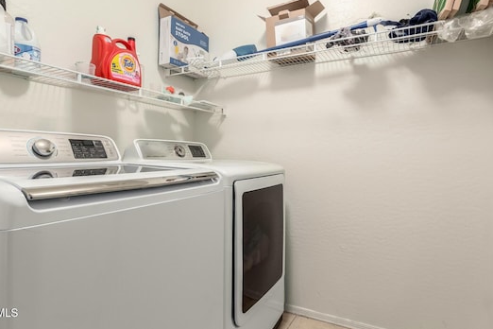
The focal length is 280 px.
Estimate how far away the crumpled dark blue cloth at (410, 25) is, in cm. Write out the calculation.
Endpoints: (390, 39), (438, 16)
Actual size ≈ 26.8 cm
Apparent size = sqrt((438 - 390)^2 + (39 - 16)^2) = 53 px
Depth = focal length * actual size / apparent size = 280 * 26.8 / 53 = 141.6 cm
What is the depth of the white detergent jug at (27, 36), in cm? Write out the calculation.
Endpoints: (27, 19), (27, 59)
Actual size ≈ 17.4 cm
Apparent size = 59 - 19 = 40 px
Depth = focal length * actual size / apparent size = 280 * 17.4 / 40 = 121.8 cm
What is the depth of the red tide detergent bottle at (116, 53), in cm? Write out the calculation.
Endpoints: (98, 26), (141, 87)
Actual size ≈ 38.4 cm
Apparent size = sqrt((141 - 98)^2 + (87 - 26)^2) = 75 px
Depth = focal length * actual size / apparent size = 280 * 38.4 / 75 = 143.4 cm
